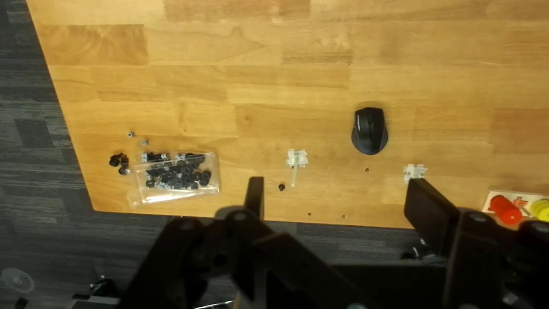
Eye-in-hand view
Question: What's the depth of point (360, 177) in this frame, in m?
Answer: 0.702 meters.

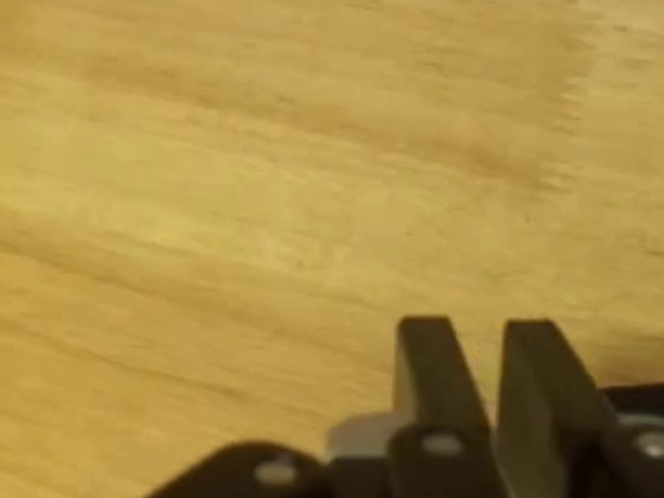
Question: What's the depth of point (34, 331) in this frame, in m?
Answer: 0.306 meters.

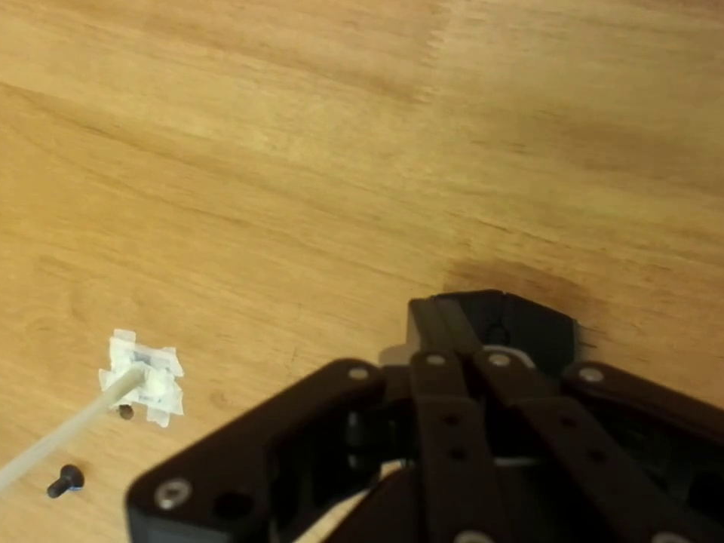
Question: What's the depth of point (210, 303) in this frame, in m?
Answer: 0.255 meters.

